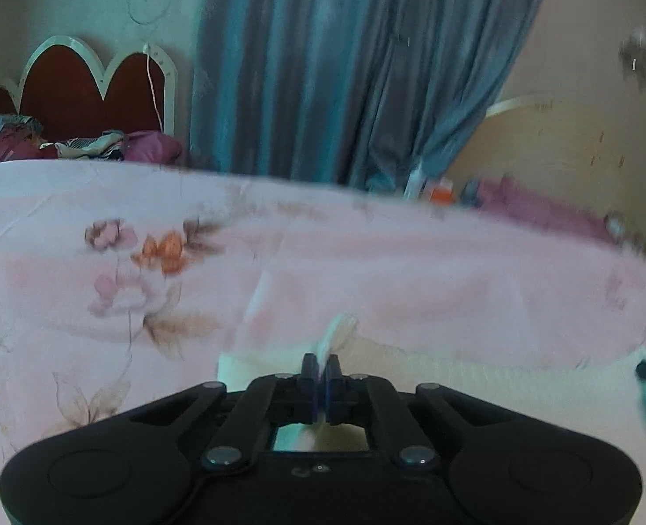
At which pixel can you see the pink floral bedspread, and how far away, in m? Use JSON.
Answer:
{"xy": [373, 266], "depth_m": 0.264}

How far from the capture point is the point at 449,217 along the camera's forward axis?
37.3 centimetres

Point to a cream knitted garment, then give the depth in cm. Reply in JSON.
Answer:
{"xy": [483, 372], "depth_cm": 19.6}

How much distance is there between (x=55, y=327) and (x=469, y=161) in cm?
157.6

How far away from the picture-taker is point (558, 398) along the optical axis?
0.180 meters

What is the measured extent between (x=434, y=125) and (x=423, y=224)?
1164 millimetres

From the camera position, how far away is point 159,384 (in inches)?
6.06

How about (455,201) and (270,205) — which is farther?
(455,201)

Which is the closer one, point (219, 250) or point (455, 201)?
point (219, 250)

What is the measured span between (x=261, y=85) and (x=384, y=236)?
1148mm

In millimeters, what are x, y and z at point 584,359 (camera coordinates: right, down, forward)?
(235, 82, 214)

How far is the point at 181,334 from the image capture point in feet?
0.594

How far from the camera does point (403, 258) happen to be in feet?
0.923

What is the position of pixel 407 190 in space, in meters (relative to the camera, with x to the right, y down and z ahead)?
(0.351, -0.302, 1.314)

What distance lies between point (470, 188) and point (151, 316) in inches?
59.41

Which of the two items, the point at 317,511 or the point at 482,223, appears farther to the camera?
the point at 482,223

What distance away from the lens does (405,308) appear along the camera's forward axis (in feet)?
0.766

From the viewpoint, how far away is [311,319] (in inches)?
8.19

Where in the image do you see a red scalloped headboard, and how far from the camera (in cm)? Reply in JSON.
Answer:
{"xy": [82, 90], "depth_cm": 108.9}

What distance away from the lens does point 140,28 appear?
1.006 metres
